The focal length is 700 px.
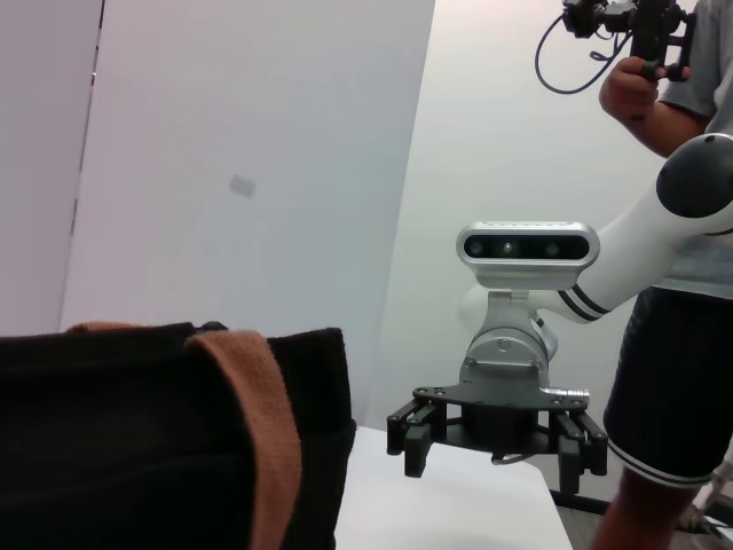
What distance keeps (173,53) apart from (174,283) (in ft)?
0.868

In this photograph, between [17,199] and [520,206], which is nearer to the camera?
[17,199]

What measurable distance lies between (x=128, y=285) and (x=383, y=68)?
0.392 meters

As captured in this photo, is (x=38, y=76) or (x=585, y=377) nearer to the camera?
(x=38, y=76)

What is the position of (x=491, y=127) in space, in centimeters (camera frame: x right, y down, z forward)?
(34.3, -38.9, 180.7)

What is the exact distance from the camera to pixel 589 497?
2080 millimetres

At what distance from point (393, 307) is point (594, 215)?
58.0 centimetres

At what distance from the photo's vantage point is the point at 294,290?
2.727 ft

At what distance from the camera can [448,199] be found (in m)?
1.838

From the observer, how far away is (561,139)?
1805mm

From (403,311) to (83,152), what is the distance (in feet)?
3.934

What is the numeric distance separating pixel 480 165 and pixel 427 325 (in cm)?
45.4

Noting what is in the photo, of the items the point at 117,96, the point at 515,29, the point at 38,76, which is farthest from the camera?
the point at 515,29

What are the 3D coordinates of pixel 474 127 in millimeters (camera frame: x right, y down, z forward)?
(299, -389, 1807)

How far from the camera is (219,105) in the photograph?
2.650 feet

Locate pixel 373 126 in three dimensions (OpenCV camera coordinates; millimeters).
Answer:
(18, -177, 813)

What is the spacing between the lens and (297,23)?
31.43 inches

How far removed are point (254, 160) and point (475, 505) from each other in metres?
0.450

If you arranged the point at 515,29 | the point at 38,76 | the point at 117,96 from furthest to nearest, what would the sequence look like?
the point at 515,29 → the point at 117,96 → the point at 38,76

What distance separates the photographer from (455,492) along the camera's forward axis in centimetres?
65.1

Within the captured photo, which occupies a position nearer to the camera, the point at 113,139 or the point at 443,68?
the point at 113,139

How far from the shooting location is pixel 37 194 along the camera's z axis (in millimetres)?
747

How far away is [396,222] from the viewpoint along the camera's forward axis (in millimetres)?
825
